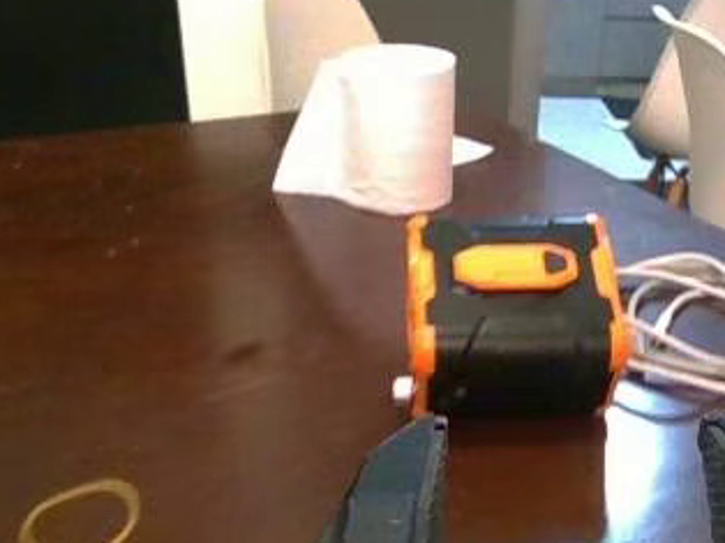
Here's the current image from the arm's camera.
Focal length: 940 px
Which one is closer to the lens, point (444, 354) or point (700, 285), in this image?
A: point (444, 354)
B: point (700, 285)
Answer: A
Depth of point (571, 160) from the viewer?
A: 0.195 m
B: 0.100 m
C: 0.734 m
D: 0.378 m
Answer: C
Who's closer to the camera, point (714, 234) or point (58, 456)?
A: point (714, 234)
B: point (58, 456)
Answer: B
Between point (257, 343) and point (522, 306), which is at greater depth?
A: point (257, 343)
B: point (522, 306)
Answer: A
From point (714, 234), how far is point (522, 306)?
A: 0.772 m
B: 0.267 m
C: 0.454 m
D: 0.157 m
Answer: B
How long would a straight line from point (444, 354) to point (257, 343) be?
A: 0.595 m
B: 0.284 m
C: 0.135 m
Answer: C
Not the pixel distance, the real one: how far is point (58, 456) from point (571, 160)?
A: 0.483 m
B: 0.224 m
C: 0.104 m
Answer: A
